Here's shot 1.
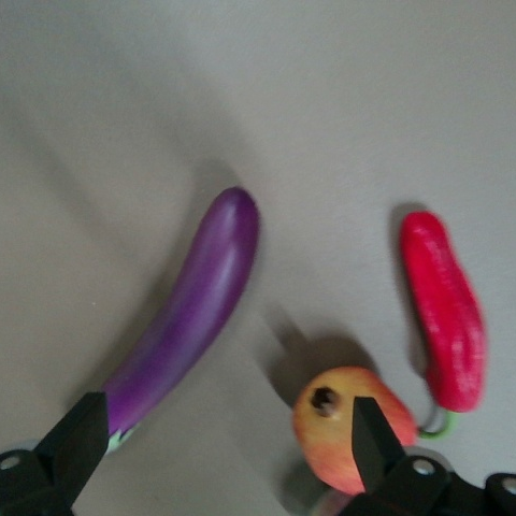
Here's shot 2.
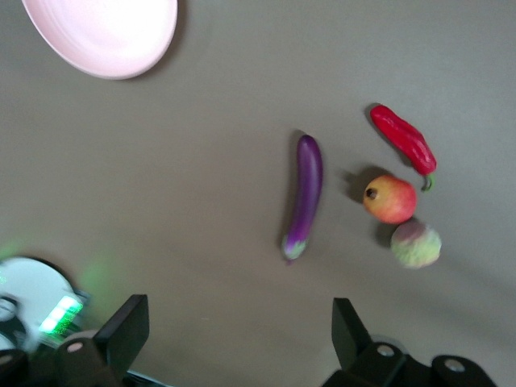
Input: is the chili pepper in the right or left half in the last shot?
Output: Right.
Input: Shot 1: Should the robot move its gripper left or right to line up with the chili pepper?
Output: Right.
